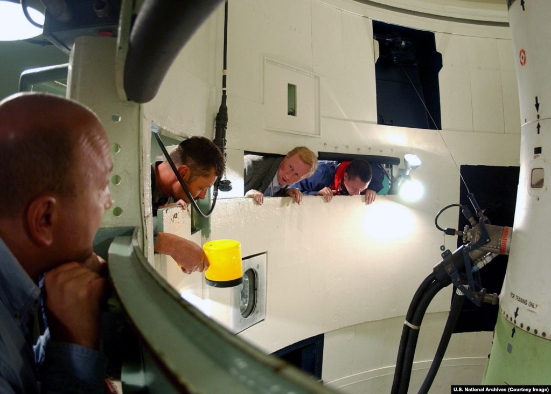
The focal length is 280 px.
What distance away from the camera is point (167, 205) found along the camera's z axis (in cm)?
114

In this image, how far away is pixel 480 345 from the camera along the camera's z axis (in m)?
2.70

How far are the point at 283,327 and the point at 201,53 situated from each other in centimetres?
175

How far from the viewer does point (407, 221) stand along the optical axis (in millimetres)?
2459

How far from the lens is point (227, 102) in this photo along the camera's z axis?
1607 millimetres

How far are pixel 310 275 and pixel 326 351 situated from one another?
67cm

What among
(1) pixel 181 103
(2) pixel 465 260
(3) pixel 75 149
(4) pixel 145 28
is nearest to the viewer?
(4) pixel 145 28

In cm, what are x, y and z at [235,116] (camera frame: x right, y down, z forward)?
(-23, -47, 164)

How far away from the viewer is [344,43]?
2.21m

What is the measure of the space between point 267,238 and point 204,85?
3.17 ft

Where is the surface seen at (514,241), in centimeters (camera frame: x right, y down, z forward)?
(109, 20, 128)

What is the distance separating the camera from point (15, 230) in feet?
1.19

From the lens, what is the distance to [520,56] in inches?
49.9

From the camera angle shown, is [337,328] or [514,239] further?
[337,328]

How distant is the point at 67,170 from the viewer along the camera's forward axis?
0.38 metres

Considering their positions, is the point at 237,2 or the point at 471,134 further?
the point at 471,134

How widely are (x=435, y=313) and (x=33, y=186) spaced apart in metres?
3.05

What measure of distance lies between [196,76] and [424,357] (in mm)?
2944

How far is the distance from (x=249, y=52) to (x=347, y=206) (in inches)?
51.0

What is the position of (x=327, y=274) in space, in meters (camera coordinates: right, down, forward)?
(0.39, 0.59, 2.15)

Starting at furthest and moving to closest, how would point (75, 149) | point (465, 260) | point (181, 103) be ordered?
point (465, 260) → point (181, 103) → point (75, 149)

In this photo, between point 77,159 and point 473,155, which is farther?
point 473,155

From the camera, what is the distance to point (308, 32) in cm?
202
